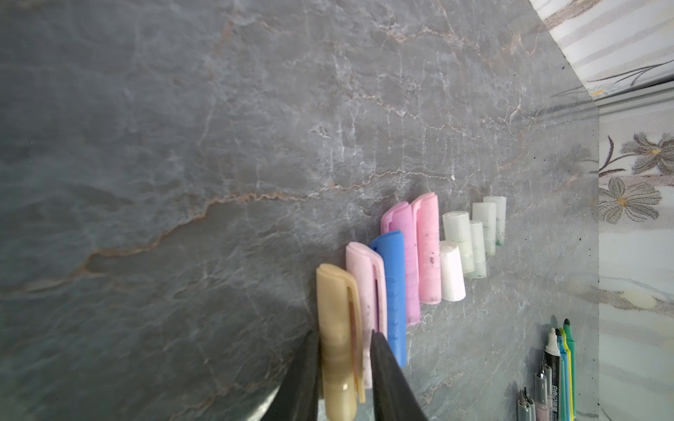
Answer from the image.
How far apart, point to point, are the spot at pixel (159, 118) and the tan cap located at (337, 309)? Answer in a sentence.
A straight line from the spot at pixel (159, 118) to the tan cap located at (337, 309) would be 84mm long.
distance camera the spot at pixel (159, 118)
Answer in a sentence.
The estimated depth of the spot at pixel (159, 118) from the camera is 69mm.
What is the distance between the camera and the spot at pixel (460, 284)? Answer in a sentence.
Seen from the camera, the spot at pixel (460, 284) lies at a depth of 143mm.
Under 36mm from the camera, the spot at pixel (260, 157)?
Nope.
Straight-line distance, the spot at pixel (280, 175) to the spot at pixel (460, 284)? Answer in a sentence.
In the real scene, the spot at pixel (280, 175) and the spot at pixel (460, 284) are separated by 121mm, point to point.
From the camera's point of view, which is nearer: the tan cap located at (337, 309) or the spot at pixel (308, 401)? Answer in a sentence.
Depth-wise, of the tan cap located at (337, 309) and the spot at pixel (308, 401), the nearer is the spot at pixel (308, 401).
What distance separates the spot at pixel (583, 326) from the camera? Answer in a sentence.
The camera sees the spot at pixel (583, 326) at a depth of 418mm.
